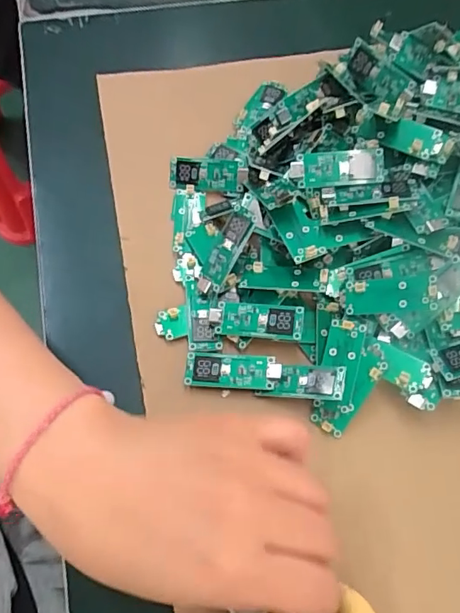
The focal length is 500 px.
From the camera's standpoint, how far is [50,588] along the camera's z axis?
275 mm

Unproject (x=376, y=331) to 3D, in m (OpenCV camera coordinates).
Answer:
(0.083, 0.016, 0.270)

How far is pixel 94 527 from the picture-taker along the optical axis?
0.562 ft

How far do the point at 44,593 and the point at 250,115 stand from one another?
32.2cm

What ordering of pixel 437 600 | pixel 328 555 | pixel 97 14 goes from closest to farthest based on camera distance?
pixel 328 555 → pixel 437 600 → pixel 97 14

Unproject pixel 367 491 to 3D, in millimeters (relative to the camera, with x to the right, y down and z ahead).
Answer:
(73, 98, 248)

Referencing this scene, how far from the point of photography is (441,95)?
0.974 ft

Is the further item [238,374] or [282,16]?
[282,16]

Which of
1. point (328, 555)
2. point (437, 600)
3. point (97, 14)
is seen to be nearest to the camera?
point (328, 555)

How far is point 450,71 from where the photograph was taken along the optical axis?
0.292 m

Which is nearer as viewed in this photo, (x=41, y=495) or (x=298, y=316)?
(x=41, y=495)

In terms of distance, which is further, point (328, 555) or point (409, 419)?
point (409, 419)

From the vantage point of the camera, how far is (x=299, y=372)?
0.262 meters

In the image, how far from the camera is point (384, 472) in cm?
25.0

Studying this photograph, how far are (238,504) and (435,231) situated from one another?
178 millimetres

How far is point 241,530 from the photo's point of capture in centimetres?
16.3

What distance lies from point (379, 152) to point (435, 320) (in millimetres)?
97

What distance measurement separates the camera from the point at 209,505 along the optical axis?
0.539 ft

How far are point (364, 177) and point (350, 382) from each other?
0.376ft

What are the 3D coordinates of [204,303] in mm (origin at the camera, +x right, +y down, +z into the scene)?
(-13, 0, 286)

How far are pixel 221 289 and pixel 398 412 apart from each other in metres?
0.119

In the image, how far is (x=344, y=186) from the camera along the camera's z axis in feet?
0.915

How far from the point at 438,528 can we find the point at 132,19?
1.344 ft
